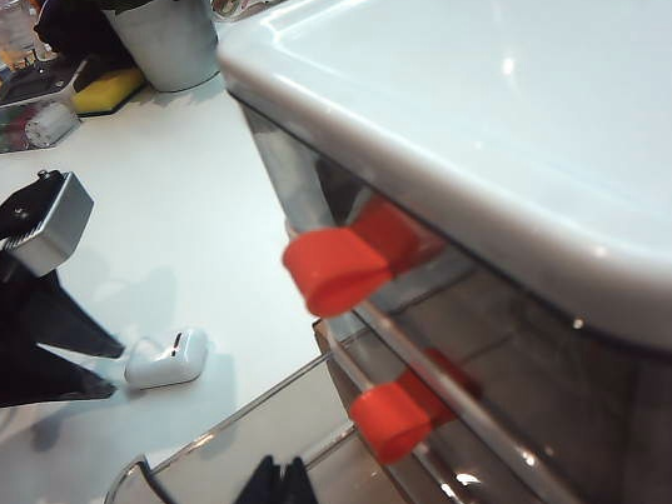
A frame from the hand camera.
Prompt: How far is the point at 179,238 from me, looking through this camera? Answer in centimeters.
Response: 55.8 cm

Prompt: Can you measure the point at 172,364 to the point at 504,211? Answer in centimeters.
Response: 36.6 cm

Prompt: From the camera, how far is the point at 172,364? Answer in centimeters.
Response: 39.5 cm

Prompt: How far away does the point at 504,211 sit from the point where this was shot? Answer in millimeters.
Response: 64 mm

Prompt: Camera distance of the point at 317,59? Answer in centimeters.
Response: 11.2 cm

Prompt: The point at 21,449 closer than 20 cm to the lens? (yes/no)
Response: no

